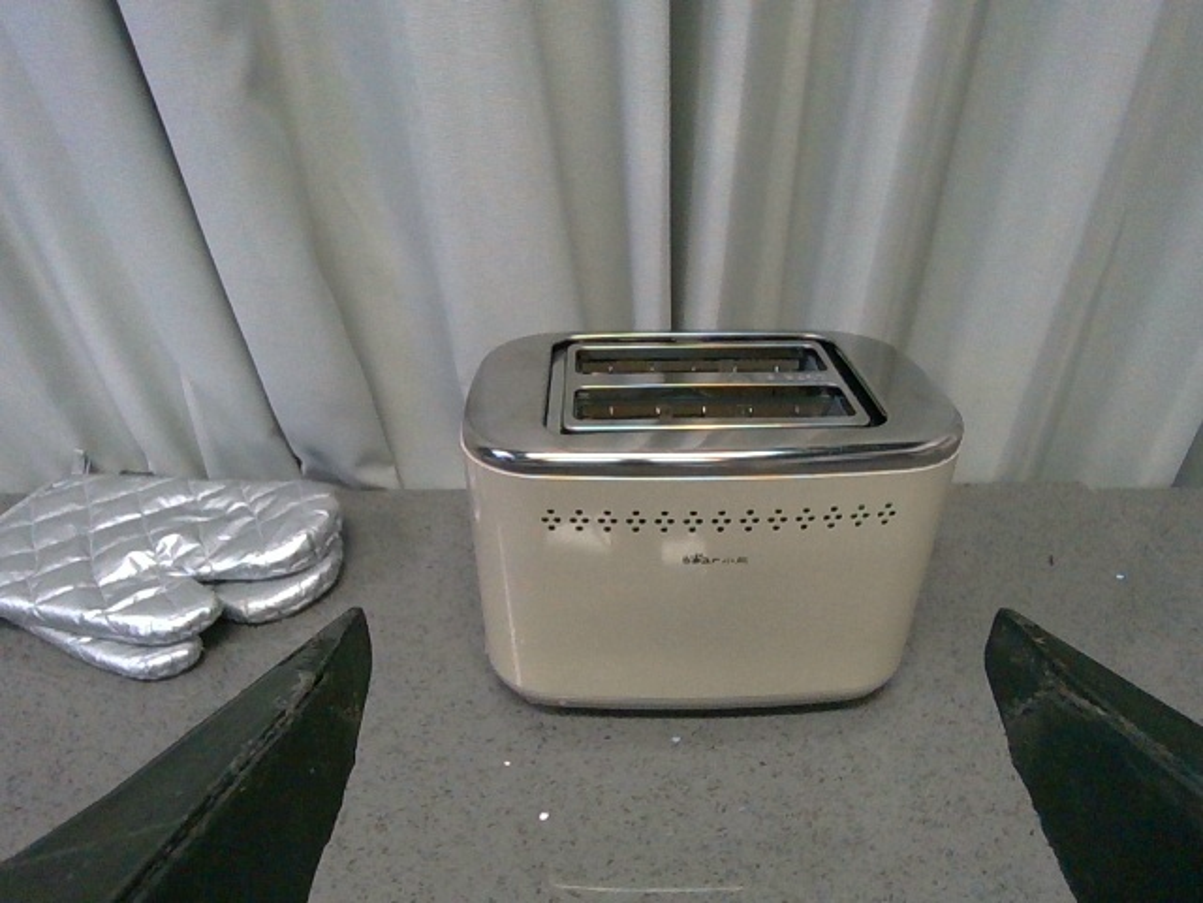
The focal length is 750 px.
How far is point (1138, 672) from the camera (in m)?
0.464
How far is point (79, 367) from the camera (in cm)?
59.1
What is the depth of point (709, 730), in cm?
42.6
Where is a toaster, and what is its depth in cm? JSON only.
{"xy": [707, 506], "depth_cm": 34.6}
